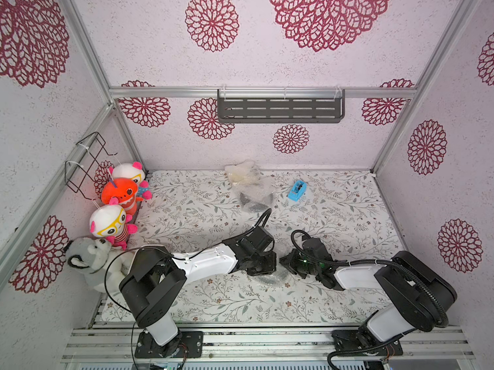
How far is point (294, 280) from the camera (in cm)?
88.8
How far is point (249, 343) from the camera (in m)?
0.772
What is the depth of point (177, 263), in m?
0.485
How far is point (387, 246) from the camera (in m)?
0.974
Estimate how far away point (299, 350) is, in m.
0.751
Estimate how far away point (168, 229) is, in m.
1.026
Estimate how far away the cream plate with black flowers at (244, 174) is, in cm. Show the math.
True size ≈ 15.5 cm
Endpoints: (228, 177), (259, 170)
Apparent size = √((259 - 228)² + (177 - 170)²) = 32 px
Focal length ≈ 240 px
Depth = focal length · true size / apparent size = 240 · 15.5 / 32 = 116.2 cm
